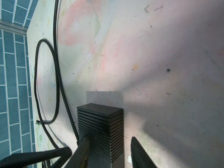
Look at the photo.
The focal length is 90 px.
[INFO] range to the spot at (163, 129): 3.6 inches
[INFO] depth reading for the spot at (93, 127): 4.5 inches
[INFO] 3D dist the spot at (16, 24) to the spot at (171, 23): 28.3 inches
